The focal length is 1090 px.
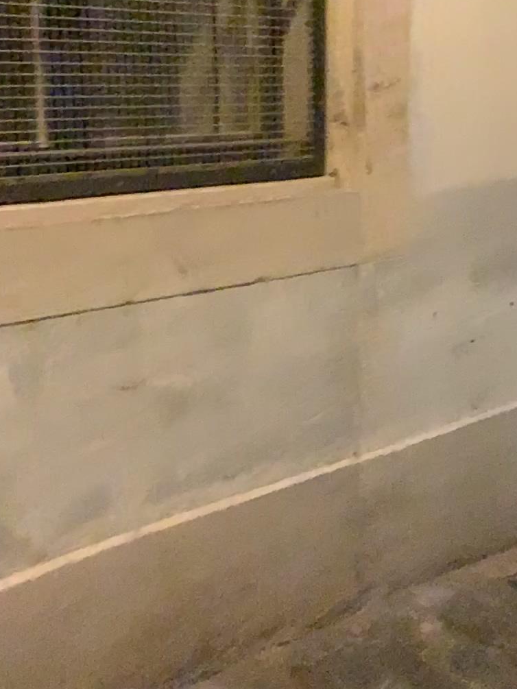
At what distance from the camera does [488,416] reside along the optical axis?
2725mm

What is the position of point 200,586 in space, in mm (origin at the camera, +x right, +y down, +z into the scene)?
(-111, 469, 2152)

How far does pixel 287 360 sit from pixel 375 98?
1.91ft

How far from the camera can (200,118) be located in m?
2.10

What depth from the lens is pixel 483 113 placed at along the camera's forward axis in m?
2.51

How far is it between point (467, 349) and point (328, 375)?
1.55 feet

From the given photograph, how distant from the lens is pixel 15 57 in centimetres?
182

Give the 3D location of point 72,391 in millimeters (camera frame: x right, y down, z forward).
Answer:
(-320, 79, 1896)

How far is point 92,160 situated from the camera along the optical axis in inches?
77.2

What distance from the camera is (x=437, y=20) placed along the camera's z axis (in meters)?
2.34

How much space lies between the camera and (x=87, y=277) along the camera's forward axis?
1.87 meters

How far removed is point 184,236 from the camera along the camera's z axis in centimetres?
199

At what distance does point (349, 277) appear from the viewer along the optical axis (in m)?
2.31

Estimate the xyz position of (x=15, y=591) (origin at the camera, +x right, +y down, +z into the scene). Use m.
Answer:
(-0.41, 0.41, 1.88)
